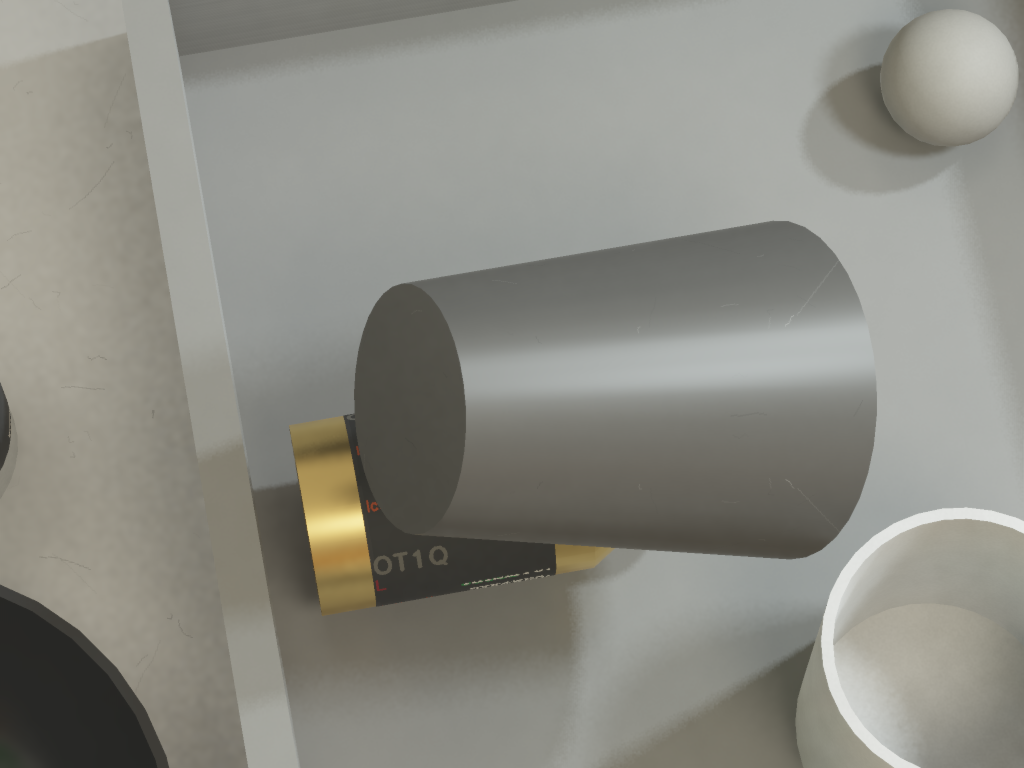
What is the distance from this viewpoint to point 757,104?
3.367ft

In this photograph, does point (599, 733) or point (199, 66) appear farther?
point (199, 66)

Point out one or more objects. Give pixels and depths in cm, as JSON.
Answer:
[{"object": "ball", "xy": [949, 77], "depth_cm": 98.8}]

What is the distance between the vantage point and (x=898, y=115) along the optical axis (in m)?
1.002

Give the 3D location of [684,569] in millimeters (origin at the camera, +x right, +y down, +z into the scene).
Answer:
(48, 52, 976)

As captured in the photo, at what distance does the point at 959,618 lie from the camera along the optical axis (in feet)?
3.173

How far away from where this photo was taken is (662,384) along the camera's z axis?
0.848 m

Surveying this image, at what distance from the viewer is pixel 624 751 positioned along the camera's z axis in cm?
95.7

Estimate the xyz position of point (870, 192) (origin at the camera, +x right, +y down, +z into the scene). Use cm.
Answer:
(10.5, -5.6, 101.7)

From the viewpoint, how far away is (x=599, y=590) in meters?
0.973

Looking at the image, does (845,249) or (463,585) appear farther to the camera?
(845,249)

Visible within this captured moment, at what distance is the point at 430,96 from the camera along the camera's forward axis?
3.367 ft

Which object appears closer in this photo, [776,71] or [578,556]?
[578,556]

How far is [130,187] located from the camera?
1.019 metres

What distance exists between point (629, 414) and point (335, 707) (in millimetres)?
162

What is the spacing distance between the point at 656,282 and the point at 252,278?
0.596 feet

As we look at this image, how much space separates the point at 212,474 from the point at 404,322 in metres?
0.083

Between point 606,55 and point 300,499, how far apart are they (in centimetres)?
16.5
